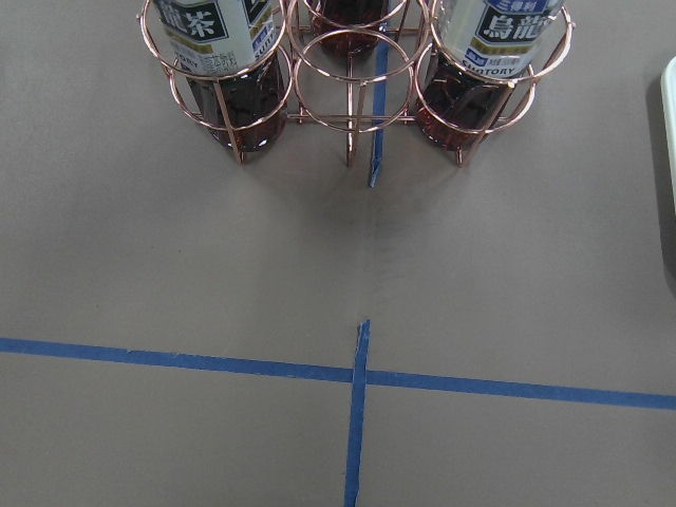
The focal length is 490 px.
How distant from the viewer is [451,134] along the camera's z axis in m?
0.368

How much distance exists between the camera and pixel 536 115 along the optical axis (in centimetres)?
41.2

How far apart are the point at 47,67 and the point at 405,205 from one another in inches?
12.69

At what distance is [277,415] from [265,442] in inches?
0.74

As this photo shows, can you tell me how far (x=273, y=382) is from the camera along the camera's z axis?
1.139ft

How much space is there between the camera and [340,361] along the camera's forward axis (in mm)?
352

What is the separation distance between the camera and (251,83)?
30.8 centimetres

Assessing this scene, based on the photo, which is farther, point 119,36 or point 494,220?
point 119,36

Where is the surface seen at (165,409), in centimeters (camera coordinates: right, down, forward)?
(-12.0, 10.6, 34.1)

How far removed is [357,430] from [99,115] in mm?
320

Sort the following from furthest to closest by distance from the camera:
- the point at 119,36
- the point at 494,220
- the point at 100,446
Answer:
the point at 119,36, the point at 494,220, the point at 100,446

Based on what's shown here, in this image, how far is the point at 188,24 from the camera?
0.251m

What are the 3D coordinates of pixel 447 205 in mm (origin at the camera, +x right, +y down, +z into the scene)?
(86, -40, 387)

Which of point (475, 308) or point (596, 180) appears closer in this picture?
point (475, 308)

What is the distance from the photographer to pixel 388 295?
366mm

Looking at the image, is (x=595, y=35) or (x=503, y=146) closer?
(x=503, y=146)

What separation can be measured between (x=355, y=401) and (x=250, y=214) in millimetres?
160

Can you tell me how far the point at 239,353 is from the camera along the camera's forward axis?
1.156 ft

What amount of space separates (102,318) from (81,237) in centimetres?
6.6

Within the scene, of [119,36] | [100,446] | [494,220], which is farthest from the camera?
[119,36]

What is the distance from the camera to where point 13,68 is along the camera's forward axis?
411mm

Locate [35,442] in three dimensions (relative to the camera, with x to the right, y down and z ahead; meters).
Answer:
(-0.206, 0.126, 0.333)

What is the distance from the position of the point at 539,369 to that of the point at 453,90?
20.5 cm
